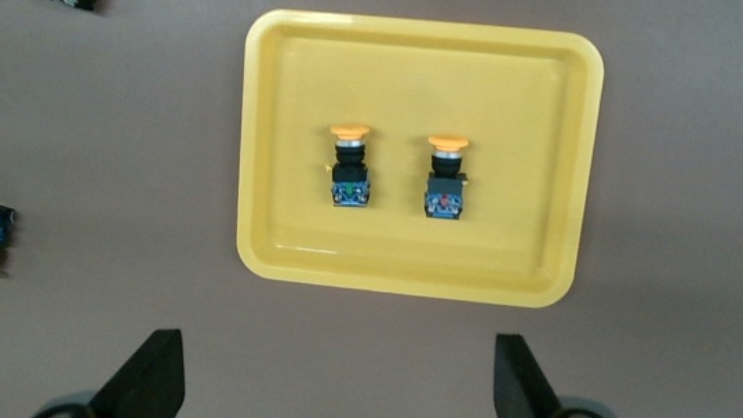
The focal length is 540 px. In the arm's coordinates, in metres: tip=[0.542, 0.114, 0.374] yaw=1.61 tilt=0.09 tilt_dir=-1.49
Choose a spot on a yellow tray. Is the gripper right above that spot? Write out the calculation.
Yellow tray: pixel (512, 88)
Going straight down, the gripper lands at: (398, 166)
Gap right in the image ≈ 0.111 m
Gap up in the image ≈ 0.077 m
Image right, in the arm's axes = (cos(yaw), sin(yaw)) = (cos(1.61), sin(1.61)) = (-0.039, 0.999)
Image up, in the arm's axes = (-sin(yaw), cos(yaw)) = (-0.999, -0.039)
Move = gap right × image right + gap up × image up = 0.111 × (-0.039, 0.999) + 0.077 × (-0.999, -0.039) = (-0.081, 0.108) m
Goal = tip + move = (0.542, 0.114) + (-0.081, 0.108) = (0.461, 0.222) m
Length of the move = √((-0.081)² + 0.108²) = 0.135 m
Lined up (within 0.02 m)? 0.135 ≥ 0.02, so no
